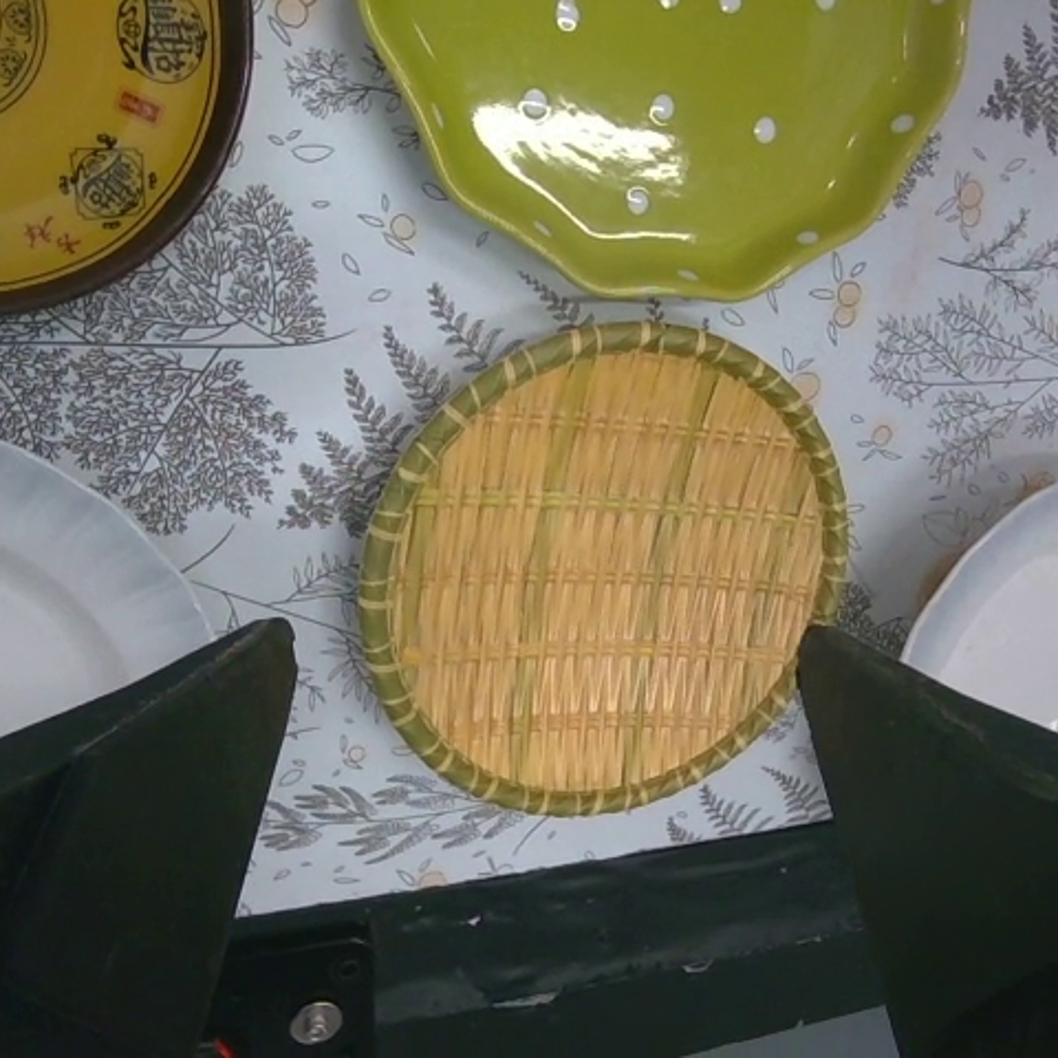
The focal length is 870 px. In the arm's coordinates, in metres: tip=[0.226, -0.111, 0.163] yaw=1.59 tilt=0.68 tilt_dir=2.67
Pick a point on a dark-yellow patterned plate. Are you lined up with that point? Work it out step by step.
Dark-yellow patterned plate: pixel (34, 133)
Where the gripper would land if lowered straight down: (404, 487)
Offset right in the image ~ -0.088 m
Offset up in the image ~ 0.097 m
Image right, in the arm's axes = (cos(yaw), sin(yaw)) = (cos(1.59), sin(1.59)) = (-0.019, 1.000)
Image up, in the arm's axes = (-sin(yaw), cos(yaw)) = (-1.000, -0.019)
Move = offset right * image right + offset up * image up = -0.088 * (-0.019, 1.000) + 0.097 * (-1.000, -0.019) = (-0.095, -0.090) m
Goal = tip + move = (0.226, -0.111) + (-0.095, -0.090) = (0.131, -0.201) m
Distance to move = sqrt((-0.095)**2 + (-0.090)**2) = 0.131 m
Lined up (within 0.02 m)? 0.131 >= 0.02, so no
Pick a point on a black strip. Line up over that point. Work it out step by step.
Black strip: pixel (594, 948)
Where the gripper would land if lowered straight down: (404, 487)
Offset right in the image ~ 0.077 m
Offset up in the image ~ -0.218 m
Image right, in the arm's axes = (cos(yaw), sin(yaw)) = (cos(1.59), sin(1.59)) = (-0.019, 1.000)
Image up, in the arm's axes = (-sin(yaw), cos(yaw)) = (-1.000, -0.019)
Move = offset right * image right + offset up * image up = 0.077 * (-0.019, 1.000) + (-0.218) * (-1.000, -0.019) = (0.217, 0.081) m
Goal = tip + move = (0.226, -0.111) + (0.217, 0.081) = (0.443, -0.030) m
Distance to move = sqrt(0.217**2 + 0.081**2) = 0.232 m
Lined up before moving (within 0.02 m)? 0.232 >= 0.02, so no
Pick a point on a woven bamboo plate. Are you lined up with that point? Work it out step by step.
Woven bamboo plate: pixel (607, 567)
Where the gripper would land if lowered straight down: (404, 487)
Offset right in the image ~ 0.072 m
Offset up in the image ~ -0.037 m
Image right, in the arm's axes = (cos(yaw), sin(yaw)) = (cos(1.59), sin(1.59)) = (-0.019, 1.000)
Image up, in the arm's axes = (-sin(yaw), cos(yaw)) = (-1.000, -0.019)
Move = offset right * image right + offset up * image up = 0.072 * (-0.019, 1.000) + (-0.037) * (-1.000, -0.019) = (0.036, 0.073) m
Goal = tip + move = (0.226, -0.111) + (0.036, 0.073) = (0.262, -0.038) m
Distance to move = sqrt(0.036**2 + 0.073**2) = 0.081 m
Lined up (within 0.02 m)? 0.081 >= 0.02, so no
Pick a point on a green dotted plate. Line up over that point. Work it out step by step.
Green dotted plate: pixel (671, 133)
Where the gripper would land if lowered straight down: (404, 487)
Offset right in the image ~ 0.089 m
Offset up in the image ~ 0.104 m
Image right, in the arm's axes = (cos(yaw), sin(yaw)) = (cos(1.59), sin(1.59)) = (-0.019, 1.000)
Image up, in the arm's axes = (-sin(yaw), cos(yaw)) = (-1.000, -0.019)
Move = offset right * image right + offset up * image up = 0.089 * (-0.019, 1.000) + 0.104 * (-1.000, -0.019) = (-0.106, 0.087) m
Goal = tip + move = (0.226, -0.111) + (-0.106, 0.087) = (0.120, -0.024) m
Distance to move = sqrt((-0.106)**2 + 0.087**2) = 0.137 m
Lined up before moving (within 0.02 m)? 0.137 >= 0.02, so no
